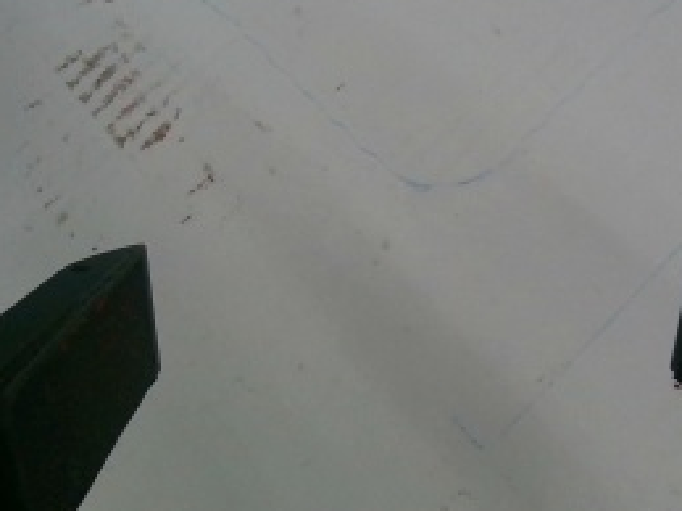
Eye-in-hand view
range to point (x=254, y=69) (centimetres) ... 26
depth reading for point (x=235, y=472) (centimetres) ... 21
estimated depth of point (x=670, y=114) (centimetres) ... 22
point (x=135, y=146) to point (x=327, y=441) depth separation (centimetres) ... 5
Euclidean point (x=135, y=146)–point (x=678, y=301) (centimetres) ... 23
